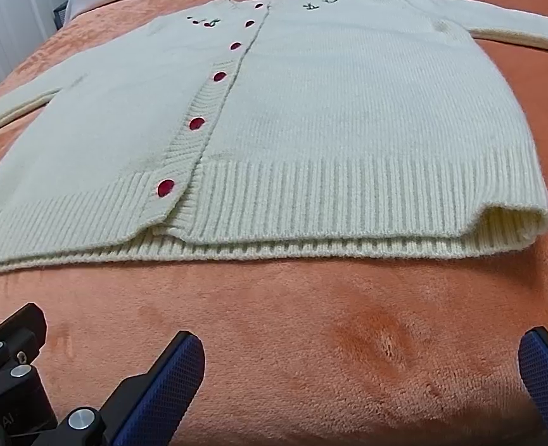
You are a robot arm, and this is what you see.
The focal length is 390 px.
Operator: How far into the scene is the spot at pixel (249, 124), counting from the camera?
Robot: 28.6cm.
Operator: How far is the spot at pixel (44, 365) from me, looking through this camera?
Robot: 19.6cm.
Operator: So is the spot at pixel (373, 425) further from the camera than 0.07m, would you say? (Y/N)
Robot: Y.
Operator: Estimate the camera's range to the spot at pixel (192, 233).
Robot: 22.2cm.
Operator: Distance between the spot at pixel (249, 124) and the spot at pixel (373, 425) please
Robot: 21.7cm.
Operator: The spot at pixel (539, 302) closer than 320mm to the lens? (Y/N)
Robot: Y.
